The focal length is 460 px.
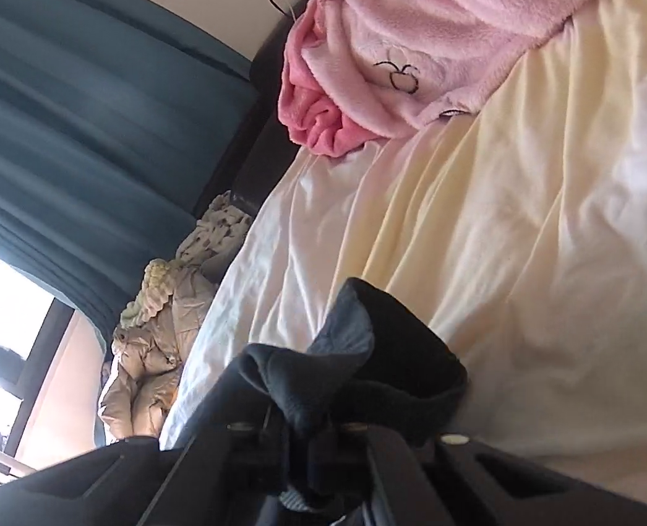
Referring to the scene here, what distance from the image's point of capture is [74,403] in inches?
59.16

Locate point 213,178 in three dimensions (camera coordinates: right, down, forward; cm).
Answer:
(-41.5, -32.6, 171.2)

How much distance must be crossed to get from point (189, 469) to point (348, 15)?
0.506 m

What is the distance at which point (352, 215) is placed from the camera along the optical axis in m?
0.434

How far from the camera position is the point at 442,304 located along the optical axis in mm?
296

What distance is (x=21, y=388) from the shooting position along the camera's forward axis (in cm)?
148.8

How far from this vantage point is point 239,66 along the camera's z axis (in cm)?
177.7

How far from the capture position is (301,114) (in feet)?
1.811

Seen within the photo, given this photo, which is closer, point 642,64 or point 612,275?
point 612,275

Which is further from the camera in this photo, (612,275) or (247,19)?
(247,19)

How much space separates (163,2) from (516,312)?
1887 mm

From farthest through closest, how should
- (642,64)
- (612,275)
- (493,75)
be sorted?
(493,75), (642,64), (612,275)

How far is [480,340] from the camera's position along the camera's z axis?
0.246 meters

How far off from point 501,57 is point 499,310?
9.04 inches

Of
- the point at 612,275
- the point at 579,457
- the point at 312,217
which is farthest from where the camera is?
the point at 312,217

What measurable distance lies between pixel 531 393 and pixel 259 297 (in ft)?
1.234

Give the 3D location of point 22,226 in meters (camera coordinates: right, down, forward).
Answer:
(-1.044, -0.145, 1.366)

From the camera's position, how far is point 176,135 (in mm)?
1670

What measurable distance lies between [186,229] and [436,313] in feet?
4.812

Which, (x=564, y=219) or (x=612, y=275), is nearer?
(x=612, y=275)

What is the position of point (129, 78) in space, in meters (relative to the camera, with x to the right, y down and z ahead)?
(-0.737, -0.728, 1.583)

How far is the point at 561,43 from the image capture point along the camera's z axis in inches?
11.51

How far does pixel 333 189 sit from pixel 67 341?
4.684 feet
